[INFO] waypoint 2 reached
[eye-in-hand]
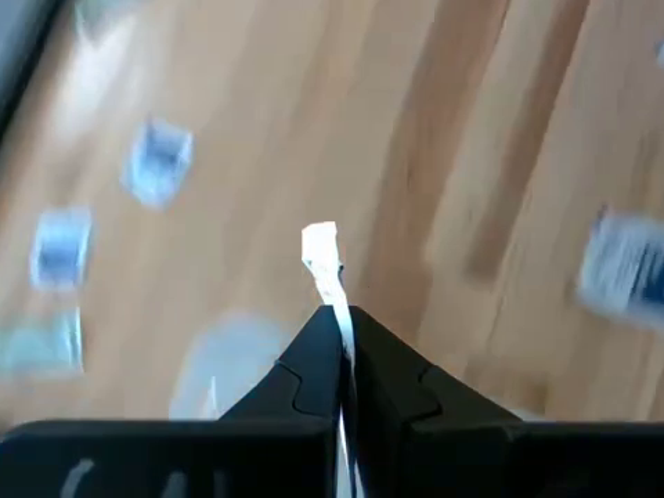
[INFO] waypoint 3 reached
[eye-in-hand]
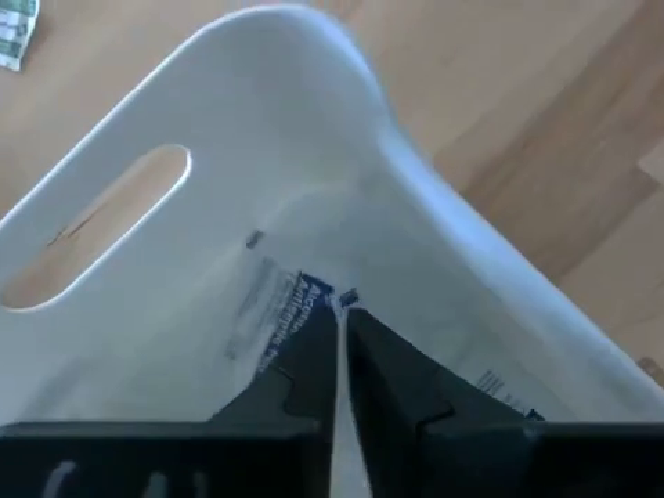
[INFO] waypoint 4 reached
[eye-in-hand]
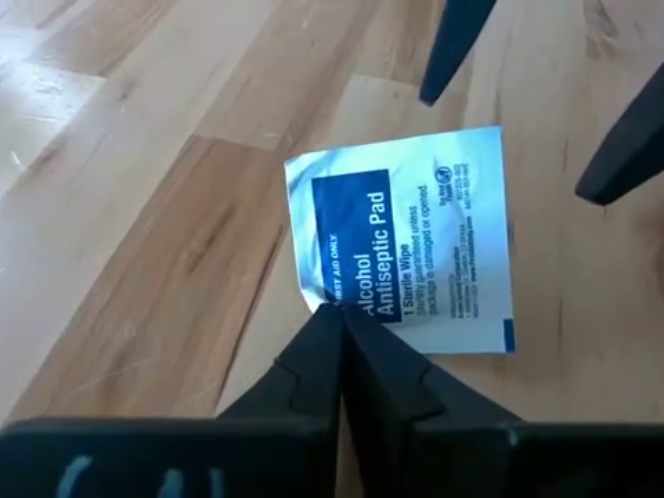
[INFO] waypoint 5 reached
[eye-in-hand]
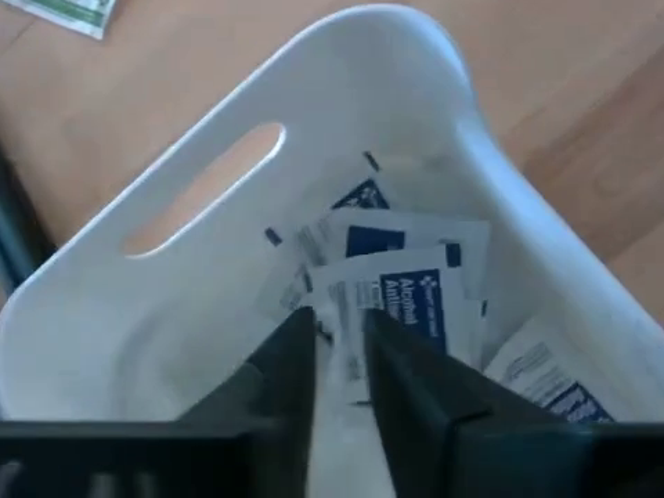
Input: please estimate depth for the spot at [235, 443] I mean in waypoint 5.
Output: about 1.3 inches
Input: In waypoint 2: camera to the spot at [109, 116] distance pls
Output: about 13.8 inches
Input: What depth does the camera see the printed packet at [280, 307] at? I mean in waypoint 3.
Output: about 5.8 inches
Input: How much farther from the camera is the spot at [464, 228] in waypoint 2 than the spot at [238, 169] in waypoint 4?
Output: 5.6 inches
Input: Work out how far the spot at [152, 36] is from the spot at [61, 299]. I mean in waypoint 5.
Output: about 5.5 inches
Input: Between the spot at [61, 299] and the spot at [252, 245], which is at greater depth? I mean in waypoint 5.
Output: the spot at [252, 245]
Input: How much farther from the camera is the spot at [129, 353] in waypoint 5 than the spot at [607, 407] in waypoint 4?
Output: 2.3 inches
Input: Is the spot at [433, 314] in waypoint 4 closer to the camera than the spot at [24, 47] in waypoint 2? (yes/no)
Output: yes
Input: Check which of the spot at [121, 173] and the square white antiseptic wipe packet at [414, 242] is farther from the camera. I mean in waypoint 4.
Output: the spot at [121, 173]
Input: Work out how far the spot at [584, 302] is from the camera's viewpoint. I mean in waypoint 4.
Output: about 4.3 inches
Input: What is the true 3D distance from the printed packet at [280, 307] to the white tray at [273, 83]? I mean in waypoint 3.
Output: about 2.9 inches
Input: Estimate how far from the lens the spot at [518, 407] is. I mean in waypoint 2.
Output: about 9.7 inches
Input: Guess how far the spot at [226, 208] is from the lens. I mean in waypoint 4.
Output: about 4.8 inches
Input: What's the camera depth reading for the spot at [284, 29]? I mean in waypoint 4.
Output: about 6.7 inches
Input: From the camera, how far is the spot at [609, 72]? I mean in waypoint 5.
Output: about 6.4 inches
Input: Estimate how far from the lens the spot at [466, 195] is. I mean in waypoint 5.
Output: about 5.6 inches
